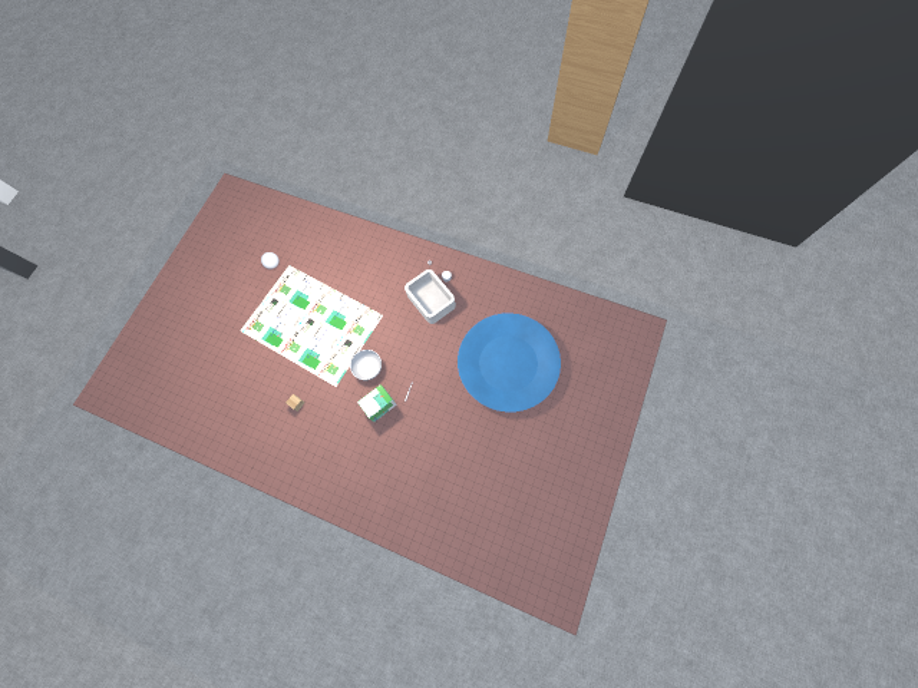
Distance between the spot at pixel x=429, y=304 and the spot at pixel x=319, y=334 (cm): 28
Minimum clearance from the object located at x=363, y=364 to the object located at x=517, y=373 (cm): 18
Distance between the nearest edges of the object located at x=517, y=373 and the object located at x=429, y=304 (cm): 7
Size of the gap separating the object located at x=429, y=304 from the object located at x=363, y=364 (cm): 15
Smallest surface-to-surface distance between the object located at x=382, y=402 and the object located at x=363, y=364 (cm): 3
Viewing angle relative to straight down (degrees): 19
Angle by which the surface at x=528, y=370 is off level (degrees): 1
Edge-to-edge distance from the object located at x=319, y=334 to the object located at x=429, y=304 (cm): 8
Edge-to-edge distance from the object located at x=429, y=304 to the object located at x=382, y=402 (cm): 19
